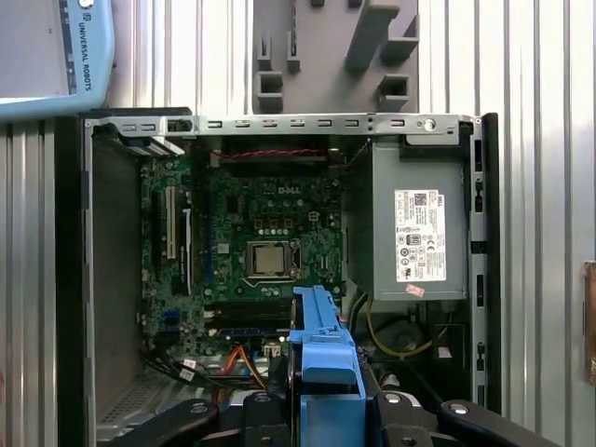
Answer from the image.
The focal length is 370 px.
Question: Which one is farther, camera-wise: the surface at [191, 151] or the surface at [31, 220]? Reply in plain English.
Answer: My answer is the surface at [31, 220].

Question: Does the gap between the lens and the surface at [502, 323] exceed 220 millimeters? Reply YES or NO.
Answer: YES

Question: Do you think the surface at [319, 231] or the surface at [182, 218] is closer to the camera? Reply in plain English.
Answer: The surface at [182, 218] is nearer.

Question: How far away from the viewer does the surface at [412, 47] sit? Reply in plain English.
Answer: Approximately 436 millimeters.

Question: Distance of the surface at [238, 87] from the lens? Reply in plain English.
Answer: The surface at [238, 87] sits about 465 millimeters away.

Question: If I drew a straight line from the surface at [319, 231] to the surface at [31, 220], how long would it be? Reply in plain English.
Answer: ~365 millimeters

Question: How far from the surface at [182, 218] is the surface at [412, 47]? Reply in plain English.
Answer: It comes to 333 millimeters.

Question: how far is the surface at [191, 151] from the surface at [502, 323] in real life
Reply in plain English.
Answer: ~331 millimeters

